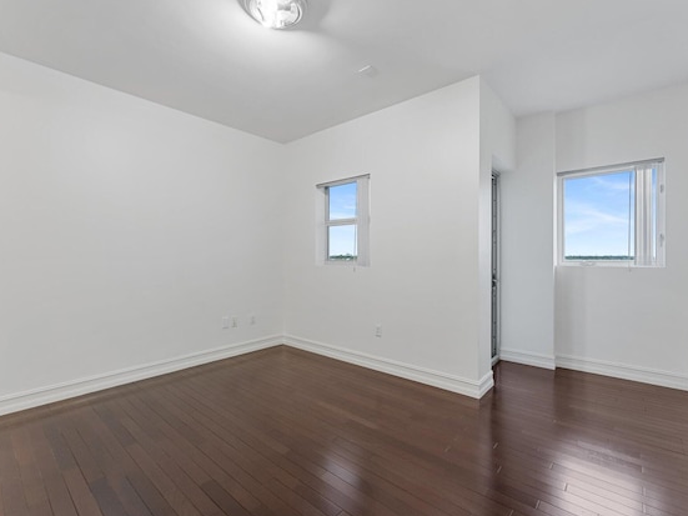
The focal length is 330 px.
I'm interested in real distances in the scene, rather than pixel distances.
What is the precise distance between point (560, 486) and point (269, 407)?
199 cm

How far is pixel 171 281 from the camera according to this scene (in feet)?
11.6

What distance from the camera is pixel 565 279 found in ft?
11.8

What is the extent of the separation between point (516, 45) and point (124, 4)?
2.70 metres

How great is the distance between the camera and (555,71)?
2803mm

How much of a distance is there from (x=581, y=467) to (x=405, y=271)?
1971 millimetres

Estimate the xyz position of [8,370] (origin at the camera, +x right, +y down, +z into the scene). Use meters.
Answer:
(-2.64, 0.88, 2.57)

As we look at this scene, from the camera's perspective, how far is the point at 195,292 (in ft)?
12.2

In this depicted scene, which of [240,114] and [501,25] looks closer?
[501,25]

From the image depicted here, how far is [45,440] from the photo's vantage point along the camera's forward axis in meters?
2.20

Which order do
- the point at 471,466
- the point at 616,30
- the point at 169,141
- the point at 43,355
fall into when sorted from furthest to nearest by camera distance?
the point at 169,141, the point at 43,355, the point at 616,30, the point at 471,466

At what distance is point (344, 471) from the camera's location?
1884 millimetres

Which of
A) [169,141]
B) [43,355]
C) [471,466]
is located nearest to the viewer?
[471,466]

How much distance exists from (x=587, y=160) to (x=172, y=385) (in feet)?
15.7

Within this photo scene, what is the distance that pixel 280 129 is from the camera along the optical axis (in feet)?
13.6

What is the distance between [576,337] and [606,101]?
2447mm

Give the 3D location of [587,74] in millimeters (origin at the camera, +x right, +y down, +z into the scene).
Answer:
(2100, -1583, 2840)

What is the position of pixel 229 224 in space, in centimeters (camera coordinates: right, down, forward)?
(-143, -42, 408)

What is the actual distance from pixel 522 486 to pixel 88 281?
3627 mm

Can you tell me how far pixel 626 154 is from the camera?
326cm

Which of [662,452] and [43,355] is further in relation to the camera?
[43,355]

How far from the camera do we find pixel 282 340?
4.68m

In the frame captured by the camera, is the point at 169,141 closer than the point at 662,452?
No
